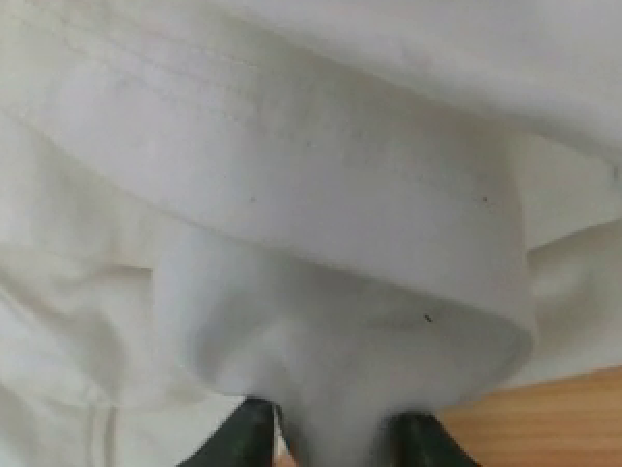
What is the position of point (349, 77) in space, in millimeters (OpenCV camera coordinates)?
(6, -23, 121)

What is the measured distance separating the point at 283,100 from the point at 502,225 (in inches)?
1.51

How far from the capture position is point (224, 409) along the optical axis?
0.17m

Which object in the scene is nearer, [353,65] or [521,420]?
[353,65]

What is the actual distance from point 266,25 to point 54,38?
0.04 metres

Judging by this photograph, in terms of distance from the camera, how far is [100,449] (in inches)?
6.84

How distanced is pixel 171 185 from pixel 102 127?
15mm

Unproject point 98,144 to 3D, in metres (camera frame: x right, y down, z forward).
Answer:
(-0.033, -0.014, 0.129)

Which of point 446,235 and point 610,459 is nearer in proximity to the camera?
point 446,235

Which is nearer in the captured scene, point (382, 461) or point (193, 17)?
point (193, 17)

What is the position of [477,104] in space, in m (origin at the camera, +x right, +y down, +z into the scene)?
(0.024, -0.018, 0.118)

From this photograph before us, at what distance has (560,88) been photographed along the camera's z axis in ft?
0.38

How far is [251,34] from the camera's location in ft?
0.40

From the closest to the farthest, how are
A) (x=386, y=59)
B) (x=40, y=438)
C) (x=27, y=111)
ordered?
(x=386, y=59) → (x=27, y=111) → (x=40, y=438)

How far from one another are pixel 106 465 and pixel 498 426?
0.09 meters

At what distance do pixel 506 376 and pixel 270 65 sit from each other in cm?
6.9

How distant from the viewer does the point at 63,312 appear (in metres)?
0.16

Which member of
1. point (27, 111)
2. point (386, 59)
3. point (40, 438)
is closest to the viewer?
point (386, 59)

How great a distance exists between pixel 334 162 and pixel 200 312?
41 mm

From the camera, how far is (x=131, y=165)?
12.8 cm

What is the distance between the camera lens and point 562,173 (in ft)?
0.44

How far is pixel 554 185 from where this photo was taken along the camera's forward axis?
0.438 feet

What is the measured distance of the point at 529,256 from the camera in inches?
5.62
